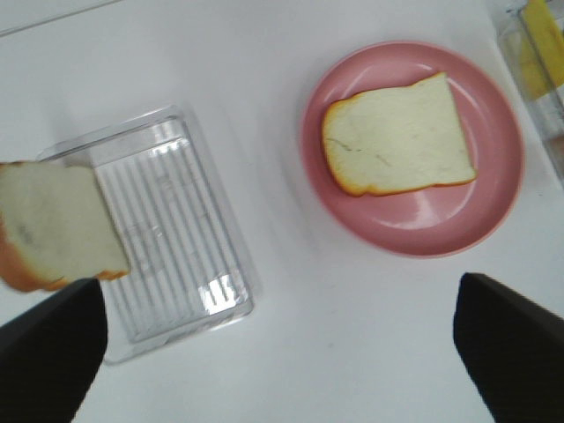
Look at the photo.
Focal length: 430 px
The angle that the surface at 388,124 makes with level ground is 1°.
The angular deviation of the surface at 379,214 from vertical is 88°.
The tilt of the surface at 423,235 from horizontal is 22°.
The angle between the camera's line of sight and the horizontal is 85°.
